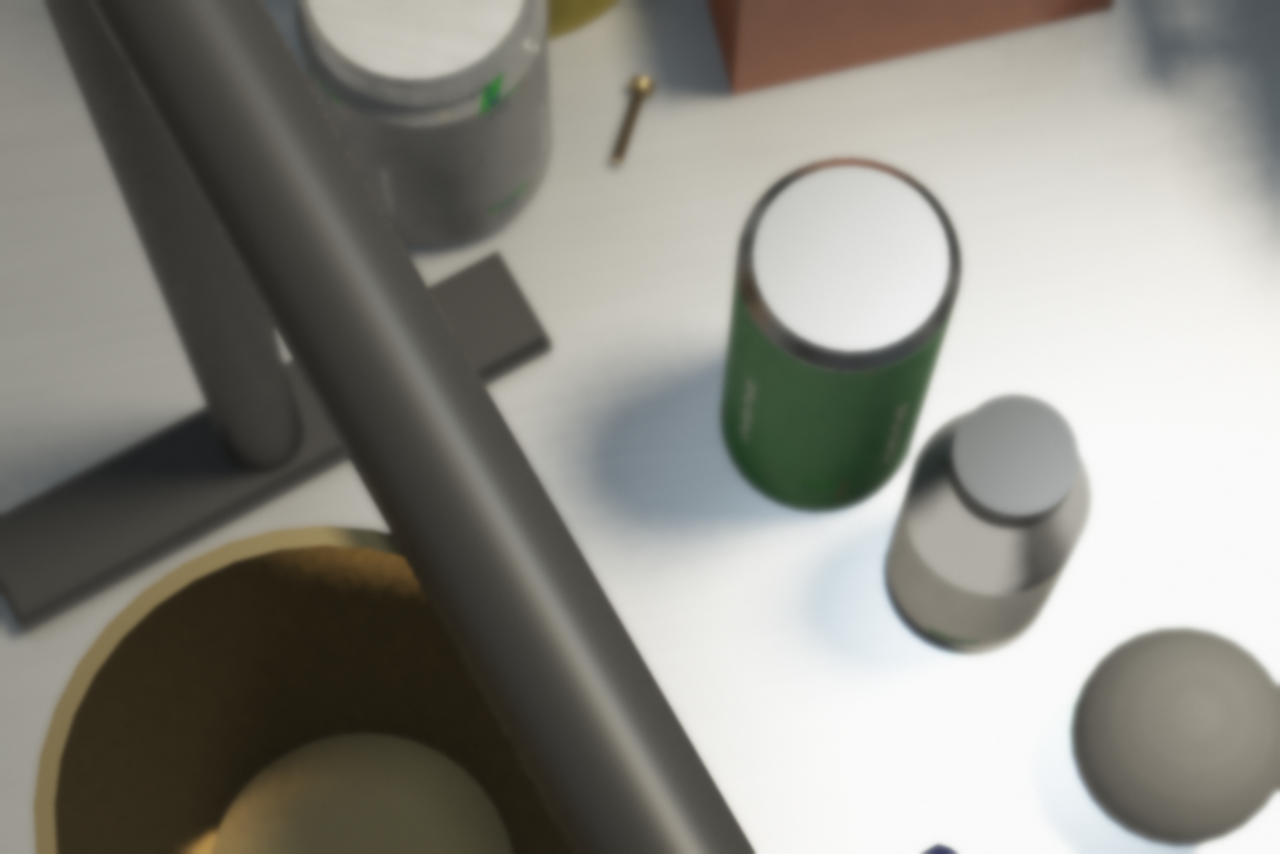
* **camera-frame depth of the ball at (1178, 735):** 82.4 centimeters.
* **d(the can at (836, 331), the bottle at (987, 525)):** 6.3 centimeters.
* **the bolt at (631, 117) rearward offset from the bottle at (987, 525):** 13.1 centimeters.
